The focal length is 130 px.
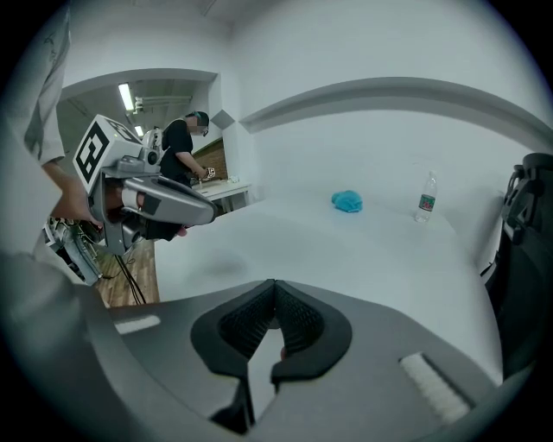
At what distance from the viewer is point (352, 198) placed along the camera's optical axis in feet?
1.843

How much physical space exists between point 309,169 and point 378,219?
74.3 centimetres

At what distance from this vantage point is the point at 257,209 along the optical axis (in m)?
0.666

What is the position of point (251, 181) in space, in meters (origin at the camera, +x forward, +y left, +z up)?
(1.642, 0.335, 0.477)

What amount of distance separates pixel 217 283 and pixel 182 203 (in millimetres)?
221

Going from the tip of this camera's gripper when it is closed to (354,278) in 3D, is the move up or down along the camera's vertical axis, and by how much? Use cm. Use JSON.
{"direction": "down", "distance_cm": 7.9}

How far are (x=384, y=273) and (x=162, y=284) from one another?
53.9 centimetres

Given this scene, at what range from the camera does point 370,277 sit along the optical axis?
0.240 meters

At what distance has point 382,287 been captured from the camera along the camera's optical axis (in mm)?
211

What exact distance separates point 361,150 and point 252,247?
0.907 m

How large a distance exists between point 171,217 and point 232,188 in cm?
123.0

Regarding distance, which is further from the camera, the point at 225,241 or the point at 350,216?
the point at 350,216

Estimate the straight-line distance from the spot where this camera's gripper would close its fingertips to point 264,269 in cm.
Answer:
20.7

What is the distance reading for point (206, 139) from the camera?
2138 mm

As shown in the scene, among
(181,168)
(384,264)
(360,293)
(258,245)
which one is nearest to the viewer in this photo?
(360,293)

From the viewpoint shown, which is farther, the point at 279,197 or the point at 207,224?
the point at 279,197

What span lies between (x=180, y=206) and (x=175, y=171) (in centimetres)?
131.0

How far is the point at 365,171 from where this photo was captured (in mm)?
761

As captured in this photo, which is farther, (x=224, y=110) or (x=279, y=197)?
(x=224, y=110)

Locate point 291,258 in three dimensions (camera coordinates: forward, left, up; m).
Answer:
(0.328, -0.038, -0.104)

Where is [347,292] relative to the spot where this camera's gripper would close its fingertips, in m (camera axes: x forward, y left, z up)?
(0.115, -0.148, -0.094)

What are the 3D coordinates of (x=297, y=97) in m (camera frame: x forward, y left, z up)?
(0.800, -0.163, 0.942)

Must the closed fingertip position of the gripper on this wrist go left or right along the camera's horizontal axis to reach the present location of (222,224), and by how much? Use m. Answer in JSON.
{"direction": "left", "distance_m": 0.226}

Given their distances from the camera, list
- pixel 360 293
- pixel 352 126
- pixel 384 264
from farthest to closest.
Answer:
pixel 352 126 > pixel 384 264 > pixel 360 293

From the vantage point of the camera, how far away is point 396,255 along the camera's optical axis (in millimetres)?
281

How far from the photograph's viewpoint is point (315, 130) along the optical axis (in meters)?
0.899

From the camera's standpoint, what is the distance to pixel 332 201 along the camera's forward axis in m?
0.685
